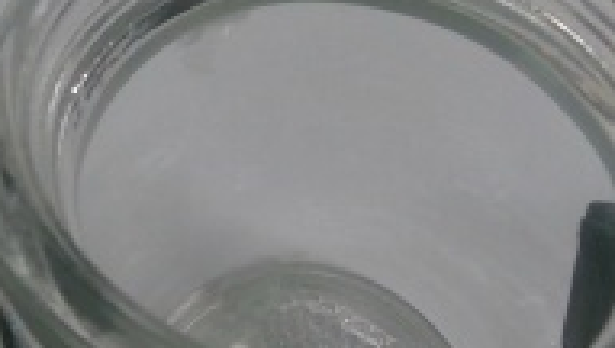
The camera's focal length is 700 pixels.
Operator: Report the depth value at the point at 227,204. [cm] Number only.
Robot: 17.0
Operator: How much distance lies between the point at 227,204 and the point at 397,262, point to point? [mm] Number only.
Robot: 43
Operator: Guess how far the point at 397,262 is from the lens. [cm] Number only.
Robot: 16.6
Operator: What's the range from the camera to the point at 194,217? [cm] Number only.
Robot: 16.7
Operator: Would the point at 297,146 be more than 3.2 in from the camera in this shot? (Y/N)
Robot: Y
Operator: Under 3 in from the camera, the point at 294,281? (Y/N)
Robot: N
